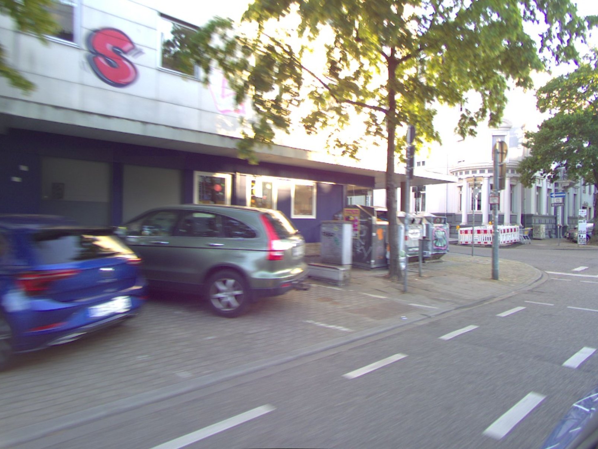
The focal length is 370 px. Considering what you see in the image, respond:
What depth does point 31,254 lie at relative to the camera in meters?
3.55

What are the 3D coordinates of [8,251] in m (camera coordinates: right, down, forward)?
(-2.86, 0.25, 3.57)

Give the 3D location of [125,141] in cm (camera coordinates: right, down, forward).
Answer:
(-442, -202, 930)

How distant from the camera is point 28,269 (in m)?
3.51

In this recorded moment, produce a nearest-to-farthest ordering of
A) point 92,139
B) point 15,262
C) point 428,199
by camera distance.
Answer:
point 15,262 → point 92,139 → point 428,199

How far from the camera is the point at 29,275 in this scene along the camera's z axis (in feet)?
11.5

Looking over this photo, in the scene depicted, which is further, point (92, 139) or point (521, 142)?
point (521, 142)

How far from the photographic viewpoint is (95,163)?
893 cm

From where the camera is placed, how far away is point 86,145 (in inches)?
345

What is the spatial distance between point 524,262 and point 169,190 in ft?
39.2

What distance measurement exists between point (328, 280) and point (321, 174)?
631cm

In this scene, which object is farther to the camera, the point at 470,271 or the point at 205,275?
the point at 470,271

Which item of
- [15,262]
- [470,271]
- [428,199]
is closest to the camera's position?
[15,262]

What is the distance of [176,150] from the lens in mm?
10229

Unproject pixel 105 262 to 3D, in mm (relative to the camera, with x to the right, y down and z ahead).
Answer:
(-2157, 403, 4065)

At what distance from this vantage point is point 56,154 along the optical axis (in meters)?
8.35

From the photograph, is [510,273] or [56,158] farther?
[510,273]

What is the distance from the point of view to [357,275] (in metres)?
9.19

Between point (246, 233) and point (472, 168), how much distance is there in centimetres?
2661

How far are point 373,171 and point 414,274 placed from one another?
6.19m

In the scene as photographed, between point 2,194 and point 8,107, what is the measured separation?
215 cm

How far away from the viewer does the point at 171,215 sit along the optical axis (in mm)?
6020

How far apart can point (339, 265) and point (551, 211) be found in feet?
106
